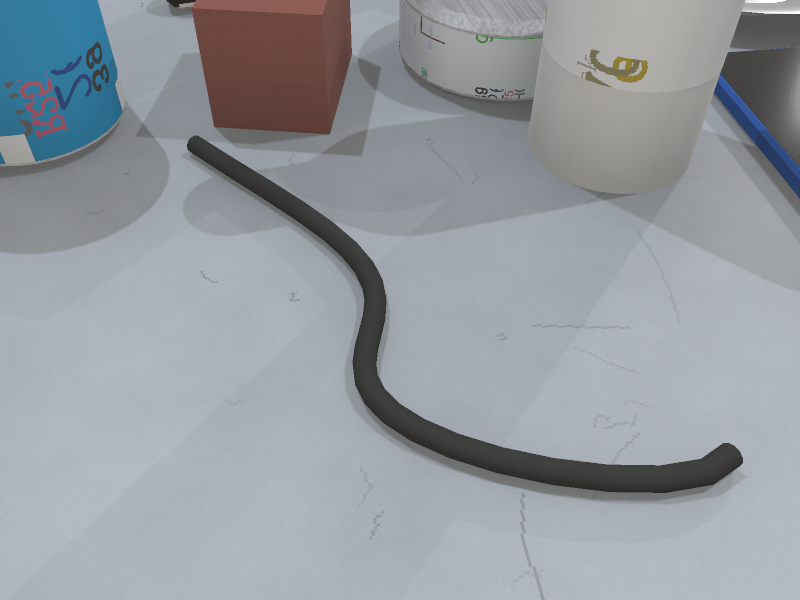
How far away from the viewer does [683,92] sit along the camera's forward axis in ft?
0.798

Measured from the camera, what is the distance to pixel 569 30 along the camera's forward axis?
0.793 feet

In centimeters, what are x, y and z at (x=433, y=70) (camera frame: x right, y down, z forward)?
(1.3, -9.1, 30.6)

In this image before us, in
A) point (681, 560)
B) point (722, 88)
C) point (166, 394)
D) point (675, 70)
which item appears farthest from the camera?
point (722, 88)

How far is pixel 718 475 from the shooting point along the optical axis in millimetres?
187

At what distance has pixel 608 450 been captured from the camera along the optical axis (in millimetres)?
198

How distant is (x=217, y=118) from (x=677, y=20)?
165mm

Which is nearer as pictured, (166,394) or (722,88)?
(166,394)

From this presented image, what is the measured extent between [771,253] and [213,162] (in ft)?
0.623

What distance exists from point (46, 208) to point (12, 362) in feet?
0.222

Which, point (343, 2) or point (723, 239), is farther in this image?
point (343, 2)

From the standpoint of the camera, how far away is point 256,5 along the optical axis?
26.3cm

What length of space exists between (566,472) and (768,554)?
49 millimetres

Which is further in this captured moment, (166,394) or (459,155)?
(459,155)

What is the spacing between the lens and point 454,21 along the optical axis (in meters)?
0.288

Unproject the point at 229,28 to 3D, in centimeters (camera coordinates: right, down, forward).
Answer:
(-5.8, -9.3, 26.6)

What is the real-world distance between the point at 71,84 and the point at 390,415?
0.163 meters

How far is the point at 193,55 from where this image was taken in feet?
1.092

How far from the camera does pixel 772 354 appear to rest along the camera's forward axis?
8.67 inches

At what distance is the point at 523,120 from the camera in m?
0.301

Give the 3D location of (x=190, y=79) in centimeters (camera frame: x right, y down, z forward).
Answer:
(-8.6, -9.1, 31.9)

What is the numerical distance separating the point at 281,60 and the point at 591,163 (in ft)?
0.373

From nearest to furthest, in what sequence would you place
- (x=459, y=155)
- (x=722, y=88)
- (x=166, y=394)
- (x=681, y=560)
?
(x=681, y=560) → (x=166, y=394) → (x=459, y=155) → (x=722, y=88)
